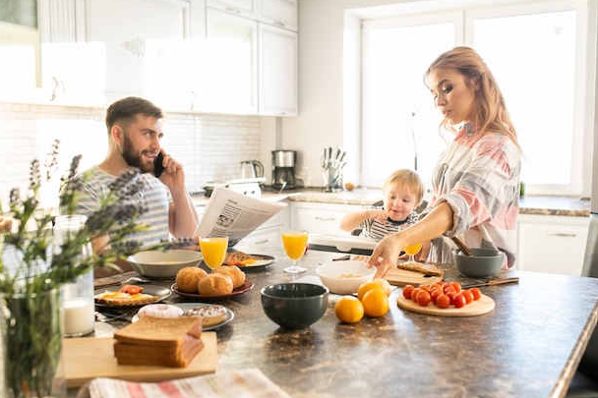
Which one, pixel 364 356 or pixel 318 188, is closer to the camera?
pixel 364 356

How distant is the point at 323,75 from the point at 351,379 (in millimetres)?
4280

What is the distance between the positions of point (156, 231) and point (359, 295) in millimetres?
1433

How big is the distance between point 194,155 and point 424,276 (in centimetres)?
317

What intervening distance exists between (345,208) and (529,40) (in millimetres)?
1828

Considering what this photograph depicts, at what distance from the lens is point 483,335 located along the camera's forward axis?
138 cm

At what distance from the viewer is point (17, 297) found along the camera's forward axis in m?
0.89

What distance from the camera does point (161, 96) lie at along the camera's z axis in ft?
13.0

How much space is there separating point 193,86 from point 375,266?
8.80 ft

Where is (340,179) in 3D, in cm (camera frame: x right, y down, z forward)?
(34, -16, 509)

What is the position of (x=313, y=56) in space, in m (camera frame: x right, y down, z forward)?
(0.12, -1.20, 5.20)

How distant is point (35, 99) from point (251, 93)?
1866mm

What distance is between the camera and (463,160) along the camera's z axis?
2.32m

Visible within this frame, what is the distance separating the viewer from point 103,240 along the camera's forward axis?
7.34ft

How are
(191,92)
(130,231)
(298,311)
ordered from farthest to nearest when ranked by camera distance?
(191,92) > (298,311) > (130,231)

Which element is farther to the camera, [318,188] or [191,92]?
[318,188]

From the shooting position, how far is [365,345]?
1.31 metres

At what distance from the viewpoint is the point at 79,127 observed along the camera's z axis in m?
3.86

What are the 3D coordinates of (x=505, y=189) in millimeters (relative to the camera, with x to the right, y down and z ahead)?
(720, -34, 2168)

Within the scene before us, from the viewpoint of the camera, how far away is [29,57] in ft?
10.4

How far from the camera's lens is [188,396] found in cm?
101

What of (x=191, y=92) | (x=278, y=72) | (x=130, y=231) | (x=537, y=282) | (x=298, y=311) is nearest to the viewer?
(x=130, y=231)

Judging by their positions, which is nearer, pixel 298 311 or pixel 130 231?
pixel 130 231
